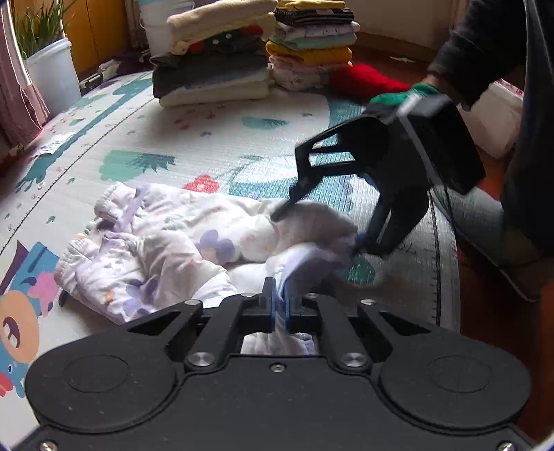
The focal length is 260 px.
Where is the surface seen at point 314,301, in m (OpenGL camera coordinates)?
(0.015, -0.031, -0.102)

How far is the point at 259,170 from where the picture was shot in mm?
385

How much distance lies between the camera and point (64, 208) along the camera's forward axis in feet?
1.168

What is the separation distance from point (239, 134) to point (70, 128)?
0.683m

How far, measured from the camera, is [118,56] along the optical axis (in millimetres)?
1066

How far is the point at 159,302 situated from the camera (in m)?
0.208

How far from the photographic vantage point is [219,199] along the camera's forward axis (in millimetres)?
278

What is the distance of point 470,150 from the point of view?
13.7cm

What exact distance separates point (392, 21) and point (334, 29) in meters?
0.891

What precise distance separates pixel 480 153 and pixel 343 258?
0.496 metres

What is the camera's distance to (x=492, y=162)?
0.414 meters

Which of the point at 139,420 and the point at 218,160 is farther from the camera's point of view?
the point at 218,160

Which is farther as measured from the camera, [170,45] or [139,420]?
[170,45]

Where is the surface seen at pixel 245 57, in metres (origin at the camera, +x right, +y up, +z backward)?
(-0.069, 0.371, -0.479)

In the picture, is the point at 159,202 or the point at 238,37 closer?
the point at 159,202

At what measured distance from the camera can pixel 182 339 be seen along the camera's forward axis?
0.234 ft

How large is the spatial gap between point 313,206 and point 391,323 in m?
0.153
